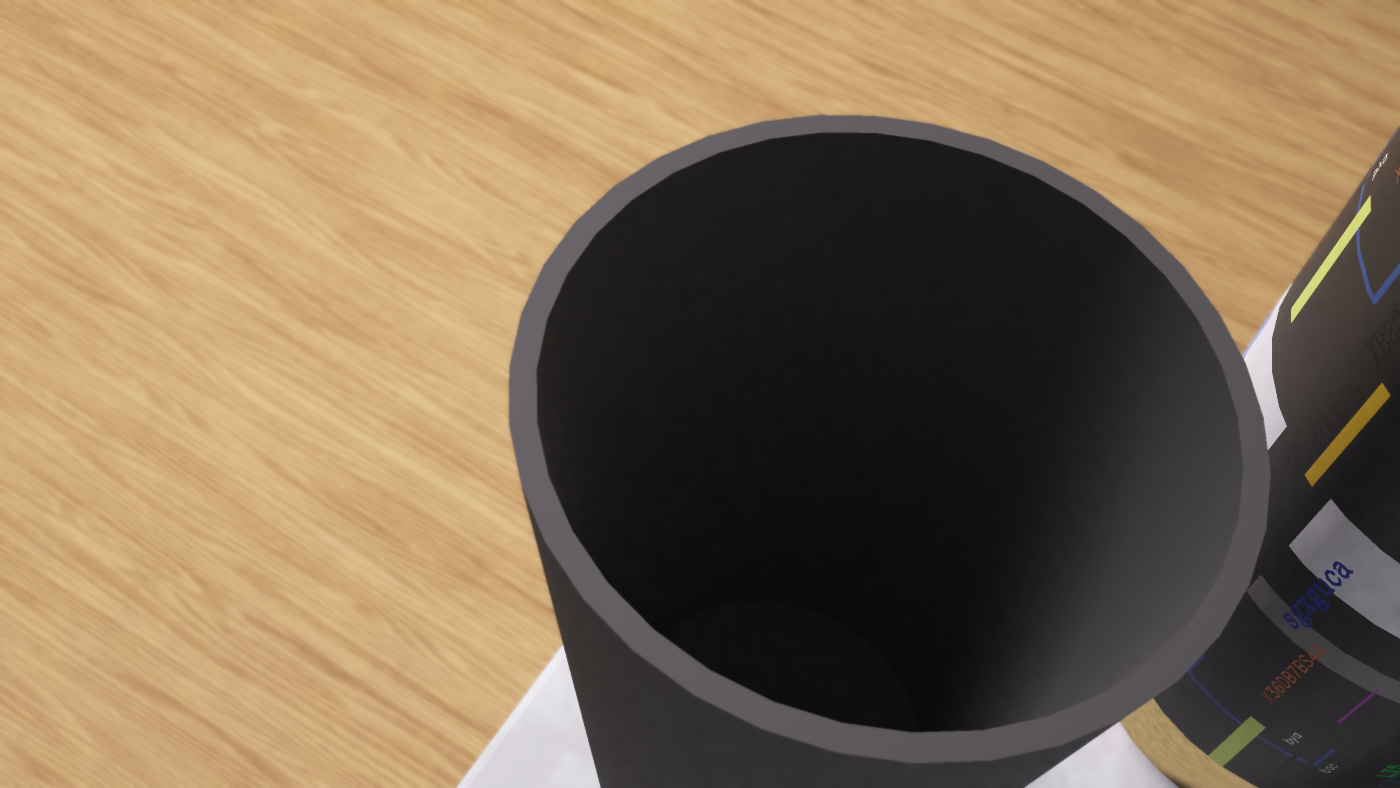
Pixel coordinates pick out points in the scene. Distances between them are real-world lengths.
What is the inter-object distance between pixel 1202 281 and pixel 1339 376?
1190 millimetres

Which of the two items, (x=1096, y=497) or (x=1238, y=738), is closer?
(x=1096, y=497)

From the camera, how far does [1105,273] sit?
0.182 m

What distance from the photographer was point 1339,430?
18.7 cm

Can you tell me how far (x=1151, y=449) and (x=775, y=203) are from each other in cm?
5.6

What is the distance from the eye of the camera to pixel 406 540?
1.104 metres

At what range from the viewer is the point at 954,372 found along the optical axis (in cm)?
21.0

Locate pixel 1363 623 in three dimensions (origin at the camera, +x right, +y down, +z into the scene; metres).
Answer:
(0.090, 0.031, 0.199)

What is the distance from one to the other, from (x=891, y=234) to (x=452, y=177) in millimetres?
1149

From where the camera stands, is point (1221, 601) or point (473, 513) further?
point (473, 513)

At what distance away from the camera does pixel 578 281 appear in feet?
0.559

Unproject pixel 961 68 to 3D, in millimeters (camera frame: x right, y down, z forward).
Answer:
(256, -318, 1438)

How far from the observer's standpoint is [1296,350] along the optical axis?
196mm

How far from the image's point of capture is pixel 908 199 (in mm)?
191

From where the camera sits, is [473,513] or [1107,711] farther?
[473,513]

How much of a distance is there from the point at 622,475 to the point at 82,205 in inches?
46.23

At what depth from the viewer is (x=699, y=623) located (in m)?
0.262

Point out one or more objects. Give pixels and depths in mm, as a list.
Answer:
- cup [875,461]: 230 mm
